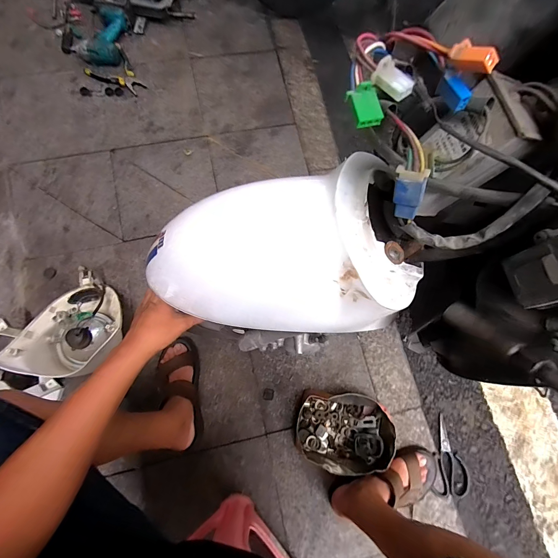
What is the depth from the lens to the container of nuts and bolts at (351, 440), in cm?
73.2
